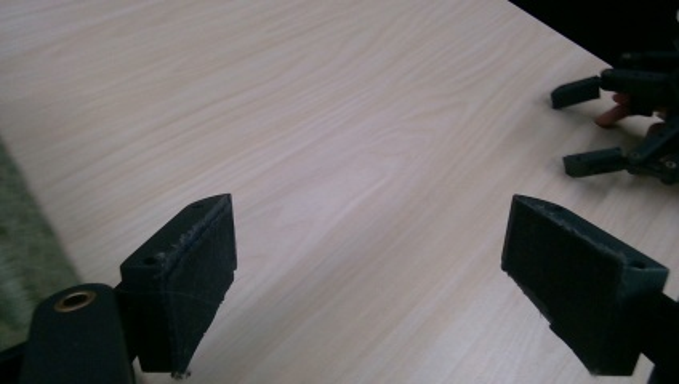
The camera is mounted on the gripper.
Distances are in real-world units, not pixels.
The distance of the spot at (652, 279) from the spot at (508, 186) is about 0.244 m.
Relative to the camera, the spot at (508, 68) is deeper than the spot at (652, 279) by 0.317 m.
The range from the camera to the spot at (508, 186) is 0.290 m.
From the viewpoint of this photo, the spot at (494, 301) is 0.236 m away.
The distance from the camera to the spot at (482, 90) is 0.351 m.
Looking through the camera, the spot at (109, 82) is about 0.281 m away.
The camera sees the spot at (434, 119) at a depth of 0.319 m.
